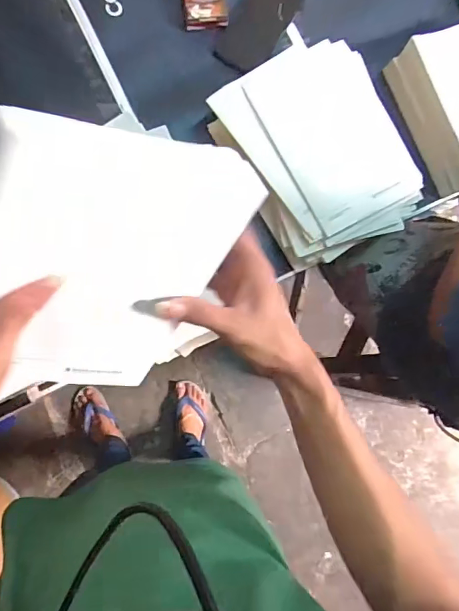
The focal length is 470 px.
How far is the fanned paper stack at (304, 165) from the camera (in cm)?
66.5
